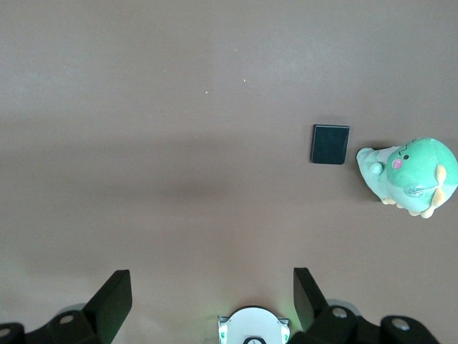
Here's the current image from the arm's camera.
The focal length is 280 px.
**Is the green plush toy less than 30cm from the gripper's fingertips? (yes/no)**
no

